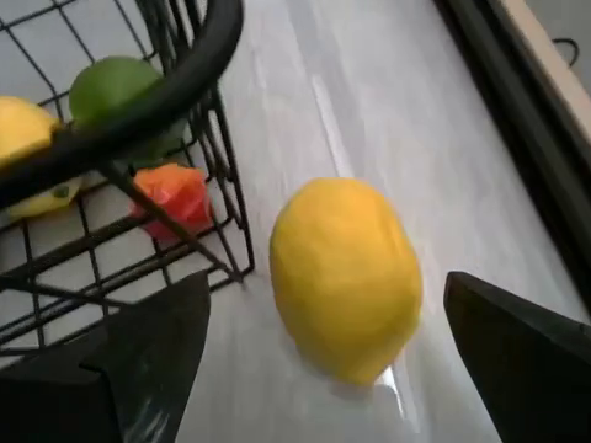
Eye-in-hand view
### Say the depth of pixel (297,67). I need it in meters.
0.244 m

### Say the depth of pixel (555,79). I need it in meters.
0.210 m

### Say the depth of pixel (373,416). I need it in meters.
0.148 m

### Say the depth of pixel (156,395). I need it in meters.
0.074 m

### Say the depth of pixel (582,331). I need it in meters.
0.073 m

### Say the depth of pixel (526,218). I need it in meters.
0.179 m

